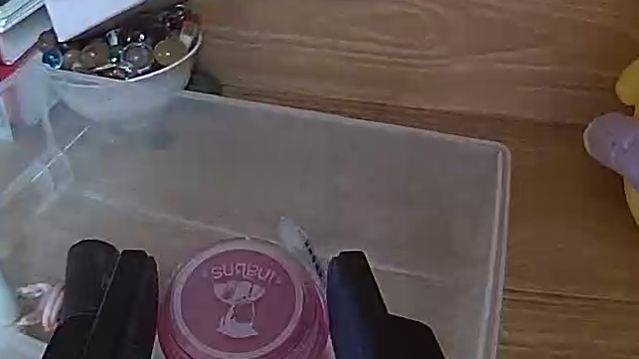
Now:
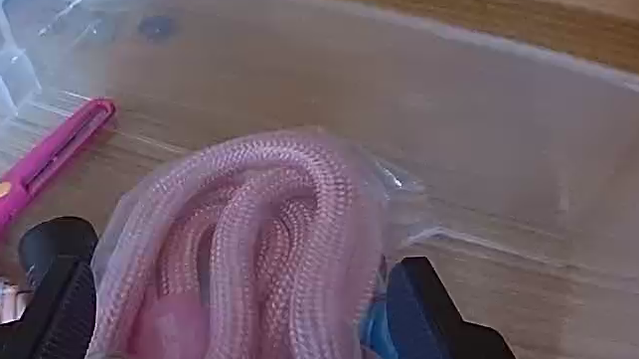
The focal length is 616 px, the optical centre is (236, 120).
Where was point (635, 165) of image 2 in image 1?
[491, 203]
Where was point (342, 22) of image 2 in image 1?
[288, 124]
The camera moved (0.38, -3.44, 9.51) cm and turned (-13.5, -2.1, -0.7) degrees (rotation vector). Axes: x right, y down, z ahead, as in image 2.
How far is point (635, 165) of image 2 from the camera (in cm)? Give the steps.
Same point in image 1: (491, 203)
Lens distortion: too large to triangulate
Depth by eye ≈ 15.1 cm
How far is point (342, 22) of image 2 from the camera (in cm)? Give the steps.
Same point in image 1: (288, 124)
Lens distortion: small
With the camera's turn undone = (288, 124) rotated by (13.5, 2.1, 0.7) degrees = (313, -23)
Shift in y = -23 − 22 = -45 px
Pixels from centre = -23 − 120 = -143 px
Depth = (focal length × move down − pixels from centre × move ahead) / shift = (616 × (-3.44) − (-143) × 9.51) / (-45) = (-2119.04 − (-1359.93)) / (-45) = -759.11 / (-45) = 16.9 cm
